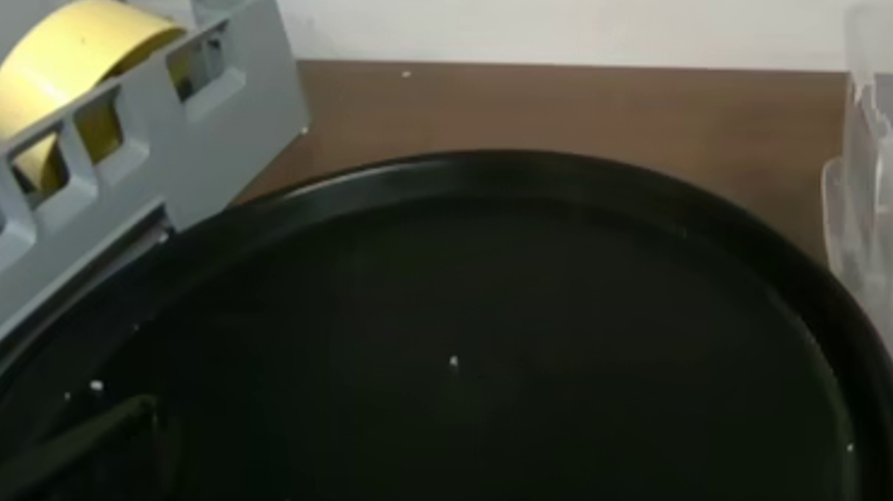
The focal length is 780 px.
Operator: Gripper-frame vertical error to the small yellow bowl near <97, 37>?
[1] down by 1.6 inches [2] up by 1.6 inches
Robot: 1
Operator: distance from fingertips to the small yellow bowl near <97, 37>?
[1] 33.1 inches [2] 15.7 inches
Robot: 2
